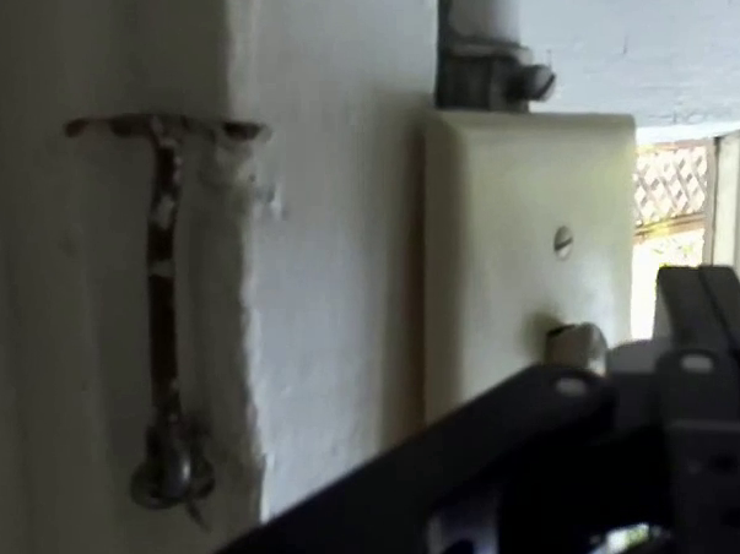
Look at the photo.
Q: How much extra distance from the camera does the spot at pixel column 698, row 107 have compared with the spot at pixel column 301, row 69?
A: Looks like 15.2 cm.
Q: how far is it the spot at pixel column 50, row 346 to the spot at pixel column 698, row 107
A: Looks like 22.0 cm.
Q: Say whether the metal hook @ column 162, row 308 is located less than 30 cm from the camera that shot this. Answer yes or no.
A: yes
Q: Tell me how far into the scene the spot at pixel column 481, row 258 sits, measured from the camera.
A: Estimated at 16.6 cm.
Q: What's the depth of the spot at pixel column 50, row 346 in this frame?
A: Roughly 17.9 cm.
